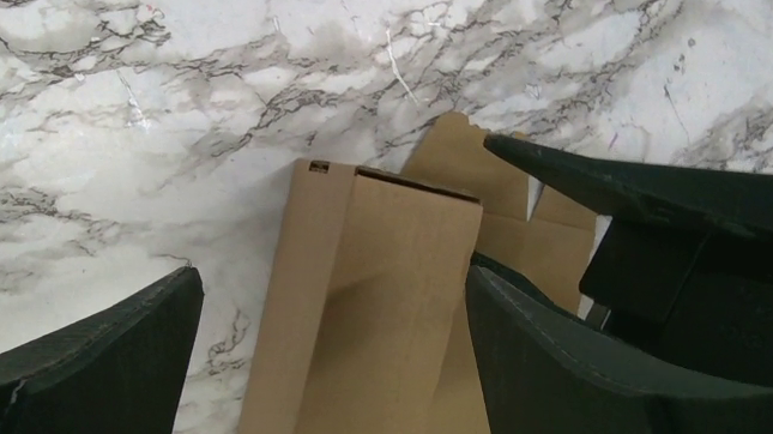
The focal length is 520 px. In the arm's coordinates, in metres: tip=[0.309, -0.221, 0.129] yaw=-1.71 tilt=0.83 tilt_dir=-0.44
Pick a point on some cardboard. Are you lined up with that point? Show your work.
Cardboard: pixel (379, 230)
Where the gripper would land if it went straight down: (269, 231)
Error right in the image ≈ 0.022 m
Error up in the image ≈ 0.010 m
Image right, in the arm's axes = (cos(yaw), sin(yaw)) = (cos(-1.71), sin(-1.71)) = (-0.139, -0.990)
Image up, in the arm's axes = (-sin(yaw), cos(yaw)) = (0.990, -0.139)
Move = error right × image right + error up × image up = 0.022 × (-0.139, -0.990) + 0.010 × (0.990, -0.139) = (0.007, -0.023) m
Target = tip + move = (0.309, -0.221) + (0.007, -0.023) = (0.316, -0.244) m
Length of the move = √(0.007² + (-0.023)²) = 0.024 m
Lined up (within 0.02 m)? 0.024 ≥ 0.02, so no
